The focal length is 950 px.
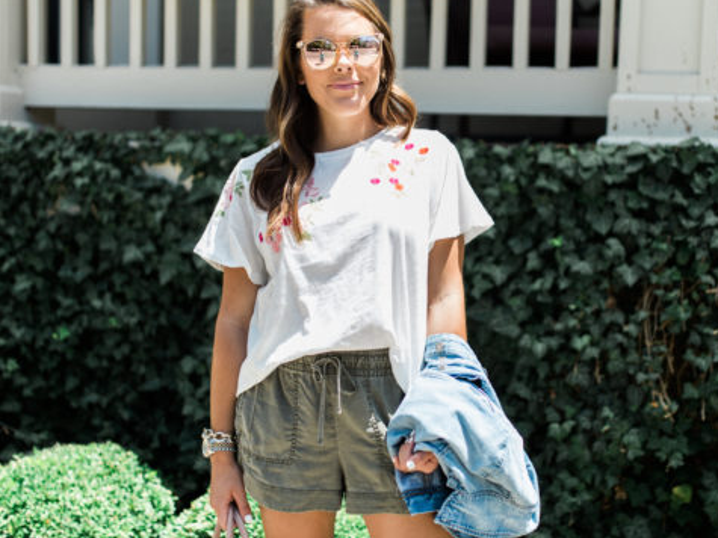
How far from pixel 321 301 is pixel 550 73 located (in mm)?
2186

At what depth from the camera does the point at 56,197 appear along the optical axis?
3.94 metres

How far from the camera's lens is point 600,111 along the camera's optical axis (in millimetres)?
3648

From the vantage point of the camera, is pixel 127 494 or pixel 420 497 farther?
pixel 127 494

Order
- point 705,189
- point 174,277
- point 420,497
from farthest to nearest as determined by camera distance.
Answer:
point 174,277, point 705,189, point 420,497

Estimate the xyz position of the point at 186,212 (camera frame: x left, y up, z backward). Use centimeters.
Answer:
(67, 22, -375)

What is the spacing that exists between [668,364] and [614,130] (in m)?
0.90

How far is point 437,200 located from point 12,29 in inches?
124

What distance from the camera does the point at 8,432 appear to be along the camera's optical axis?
4139mm

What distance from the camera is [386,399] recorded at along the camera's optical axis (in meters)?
1.90

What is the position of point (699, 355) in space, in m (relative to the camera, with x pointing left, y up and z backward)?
(-1.12, -0.29, -3.07)

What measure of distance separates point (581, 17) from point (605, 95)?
7.36ft

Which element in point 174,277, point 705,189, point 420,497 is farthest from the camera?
point 174,277

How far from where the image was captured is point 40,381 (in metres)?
4.03

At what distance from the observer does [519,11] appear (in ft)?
12.1

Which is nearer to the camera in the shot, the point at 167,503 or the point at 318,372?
the point at 318,372

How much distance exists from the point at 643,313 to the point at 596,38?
58.8 inches

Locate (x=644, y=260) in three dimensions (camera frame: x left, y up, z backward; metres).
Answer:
(-0.95, 0.03, -3.10)

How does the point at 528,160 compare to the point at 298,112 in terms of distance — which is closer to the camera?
the point at 298,112

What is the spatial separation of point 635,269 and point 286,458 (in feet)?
5.35

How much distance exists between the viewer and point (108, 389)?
156 inches

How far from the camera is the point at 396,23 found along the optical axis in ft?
12.8

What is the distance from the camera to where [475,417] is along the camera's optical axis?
5.87 ft
